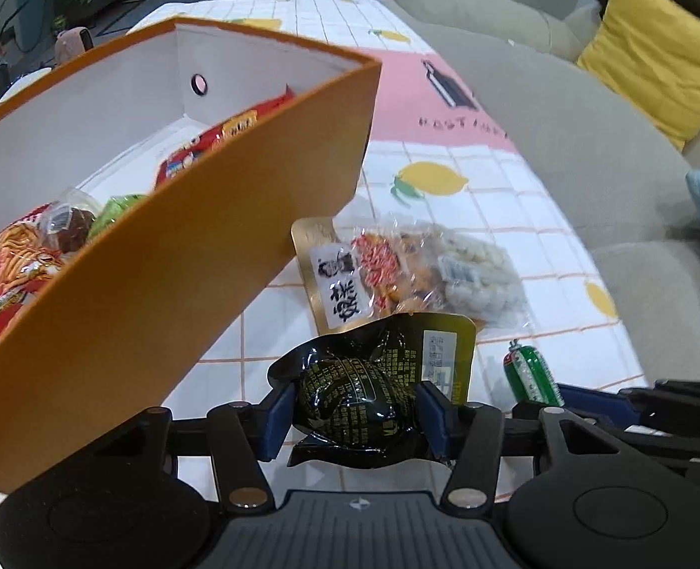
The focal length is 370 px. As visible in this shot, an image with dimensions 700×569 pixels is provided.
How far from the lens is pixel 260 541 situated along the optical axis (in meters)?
0.048

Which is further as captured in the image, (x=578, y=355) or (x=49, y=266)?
(x=578, y=355)

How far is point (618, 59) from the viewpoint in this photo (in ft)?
2.150

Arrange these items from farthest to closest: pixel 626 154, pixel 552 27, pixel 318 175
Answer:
pixel 552 27 > pixel 626 154 > pixel 318 175

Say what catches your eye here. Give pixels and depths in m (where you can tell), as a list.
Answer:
- orange box [167, 286]: 0.142 m
- yellow cushion [657, 51]

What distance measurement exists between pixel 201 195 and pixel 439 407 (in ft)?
0.374

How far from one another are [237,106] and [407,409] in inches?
11.13

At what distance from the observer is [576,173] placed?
0.400m

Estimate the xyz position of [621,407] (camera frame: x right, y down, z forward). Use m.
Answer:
(0.133, 0.059, 0.140)

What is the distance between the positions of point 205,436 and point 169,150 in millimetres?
296

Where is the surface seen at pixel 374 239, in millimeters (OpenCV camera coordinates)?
(15, -27, 226)

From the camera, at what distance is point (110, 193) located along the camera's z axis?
0.261 meters

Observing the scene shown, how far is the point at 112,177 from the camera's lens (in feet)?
0.892

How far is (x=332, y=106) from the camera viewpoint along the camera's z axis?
182mm

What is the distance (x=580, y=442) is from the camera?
0.075m

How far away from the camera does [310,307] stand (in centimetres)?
22.7

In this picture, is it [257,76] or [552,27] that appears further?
[552,27]

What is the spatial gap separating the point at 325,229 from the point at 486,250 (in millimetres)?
107
